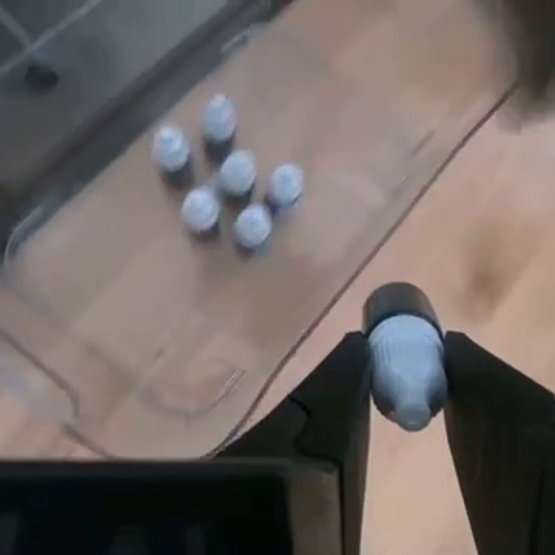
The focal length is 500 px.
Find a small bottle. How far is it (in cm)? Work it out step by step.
Location: (219, 110)
Endpoints: (220, 94), (220, 164)
Size in the image = 164 − 94 = 70 px
Actual size ≈ 4.0 cm
Depth = focal length × actual size ÷ size in the image = 500 × 4.0 ÷ 70 = 28.6 cm
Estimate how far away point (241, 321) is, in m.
0.282
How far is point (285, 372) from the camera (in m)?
0.282
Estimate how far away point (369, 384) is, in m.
0.093
